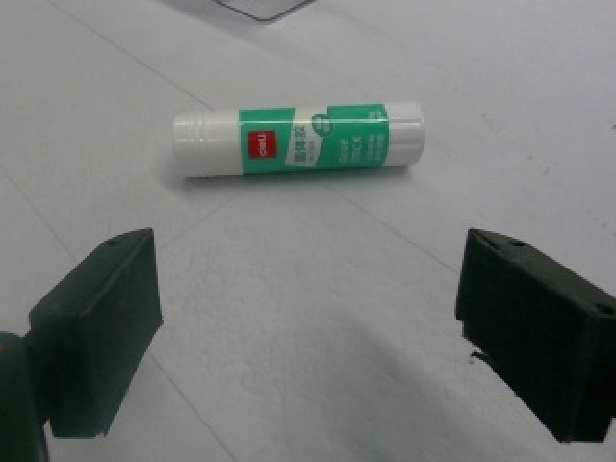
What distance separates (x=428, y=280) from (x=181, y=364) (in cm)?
8.6

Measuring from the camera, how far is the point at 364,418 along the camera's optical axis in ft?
0.390

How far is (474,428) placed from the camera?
0.393 feet

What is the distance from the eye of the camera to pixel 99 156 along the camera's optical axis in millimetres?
176

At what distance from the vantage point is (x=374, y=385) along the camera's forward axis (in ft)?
0.409

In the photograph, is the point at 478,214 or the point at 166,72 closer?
the point at 478,214

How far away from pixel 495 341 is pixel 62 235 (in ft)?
0.479

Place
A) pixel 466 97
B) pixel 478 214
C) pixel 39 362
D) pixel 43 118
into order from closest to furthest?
pixel 39 362 < pixel 478 214 < pixel 43 118 < pixel 466 97

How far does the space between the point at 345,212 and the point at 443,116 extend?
0.080m

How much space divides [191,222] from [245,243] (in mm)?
23

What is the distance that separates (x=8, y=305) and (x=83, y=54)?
6.38 inches

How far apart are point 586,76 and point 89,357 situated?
268 millimetres

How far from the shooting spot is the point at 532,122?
206mm

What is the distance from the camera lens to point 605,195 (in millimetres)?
179

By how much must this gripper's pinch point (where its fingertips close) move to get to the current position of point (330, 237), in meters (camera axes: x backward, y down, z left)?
(-0.044, -0.006, -0.009)

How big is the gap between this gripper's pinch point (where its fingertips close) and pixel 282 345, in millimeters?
33

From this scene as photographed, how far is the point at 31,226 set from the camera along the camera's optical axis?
0.152 meters

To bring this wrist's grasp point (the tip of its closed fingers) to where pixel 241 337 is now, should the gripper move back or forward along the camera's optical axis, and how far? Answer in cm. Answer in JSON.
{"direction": "forward", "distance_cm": 1.8}

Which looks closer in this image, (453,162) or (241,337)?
(241,337)

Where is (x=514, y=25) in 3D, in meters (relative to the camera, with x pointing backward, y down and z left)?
(-0.264, -0.124, -0.124)

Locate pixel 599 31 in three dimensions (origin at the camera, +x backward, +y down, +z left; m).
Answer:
(-0.263, -0.118, -0.171)

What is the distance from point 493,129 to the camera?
0.657 ft

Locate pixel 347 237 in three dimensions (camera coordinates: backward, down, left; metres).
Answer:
(-0.157, 0.003, -0.014)

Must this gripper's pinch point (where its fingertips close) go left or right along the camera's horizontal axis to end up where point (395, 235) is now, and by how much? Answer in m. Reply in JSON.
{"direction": "right", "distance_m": 0.034}

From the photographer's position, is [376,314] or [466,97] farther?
[466,97]

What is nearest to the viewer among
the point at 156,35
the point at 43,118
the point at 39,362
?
the point at 39,362

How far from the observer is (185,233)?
153mm
